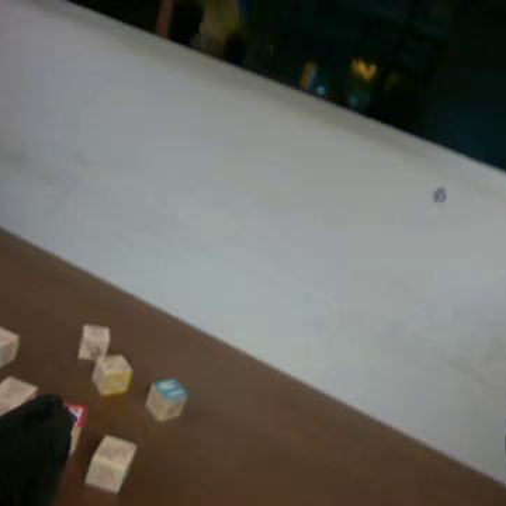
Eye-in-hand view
As a diptych made by cutting this image in two, which panel shows the tan block at <114, 456>, left or right? Left.
With 12 o'clock as straight ahead, which is closer to the direction of the tan block at <114, 456> for a viewer at the camera looking where it looks: 9 o'clock or 3 o'clock? 9 o'clock.
